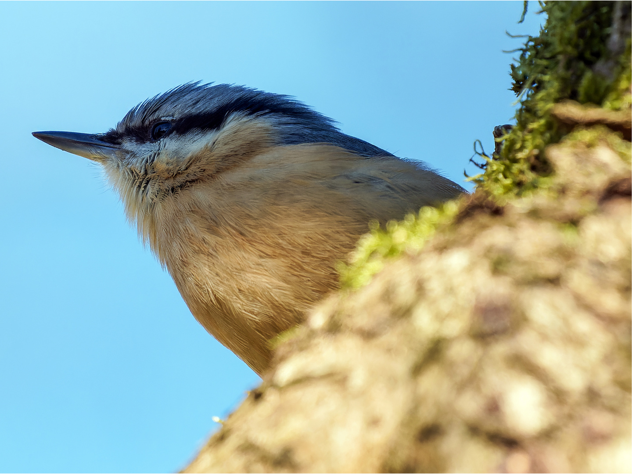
Q1. How wide is the bird at (249, 203), for grasping purposes? Report lengths in inches. Round it.
A1. around 2 in

Q2. Find the depth of the bird at (249, 203). Report lengths in inches. Round it.
A2. around 6 in

